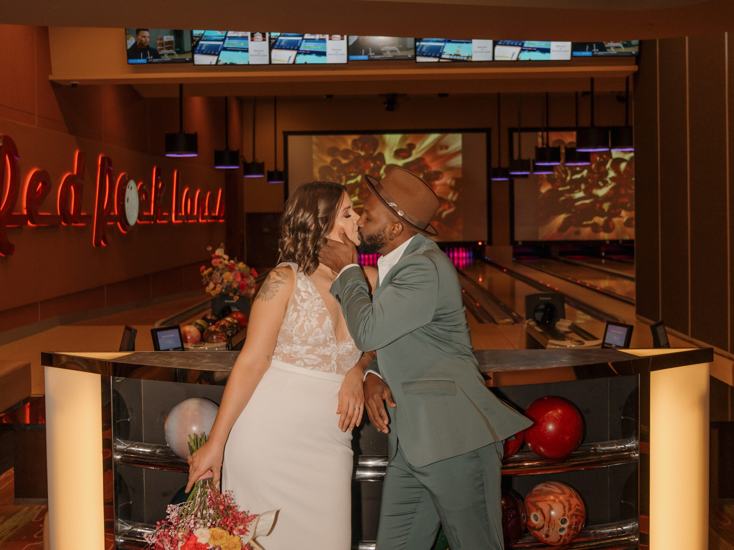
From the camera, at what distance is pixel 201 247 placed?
12.6 m

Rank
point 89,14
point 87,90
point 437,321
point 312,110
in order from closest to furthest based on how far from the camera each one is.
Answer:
point 437,321
point 89,14
point 87,90
point 312,110

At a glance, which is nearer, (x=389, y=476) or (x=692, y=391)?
(x=389, y=476)

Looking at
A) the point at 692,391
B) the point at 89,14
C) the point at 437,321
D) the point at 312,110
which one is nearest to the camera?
the point at 437,321

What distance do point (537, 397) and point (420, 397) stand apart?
2.23ft

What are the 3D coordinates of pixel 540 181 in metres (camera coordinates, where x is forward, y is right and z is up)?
(16.95, 4.44, 2.40)

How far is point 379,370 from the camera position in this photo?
163 cm

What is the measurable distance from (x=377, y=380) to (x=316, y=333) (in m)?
0.19

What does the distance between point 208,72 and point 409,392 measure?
6289 millimetres

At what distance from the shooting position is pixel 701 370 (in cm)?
201

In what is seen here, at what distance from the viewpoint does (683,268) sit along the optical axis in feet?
21.7

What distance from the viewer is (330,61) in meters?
6.85

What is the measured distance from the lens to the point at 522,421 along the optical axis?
1.56 m

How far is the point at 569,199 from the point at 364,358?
16324 millimetres

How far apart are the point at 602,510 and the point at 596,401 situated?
1.15ft

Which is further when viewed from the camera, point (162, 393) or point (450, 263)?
point (162, 393)

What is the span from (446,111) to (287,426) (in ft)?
52.0

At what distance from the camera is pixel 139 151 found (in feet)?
32.5

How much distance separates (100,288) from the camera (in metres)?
8.65

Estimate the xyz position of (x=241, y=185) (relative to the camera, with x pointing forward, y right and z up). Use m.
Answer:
(16.17, -3.07, 2.19)

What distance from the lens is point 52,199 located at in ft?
23.7

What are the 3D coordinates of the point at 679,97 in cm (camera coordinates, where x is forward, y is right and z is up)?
(651, 307, 174)

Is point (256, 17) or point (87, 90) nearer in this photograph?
point (256, 17)
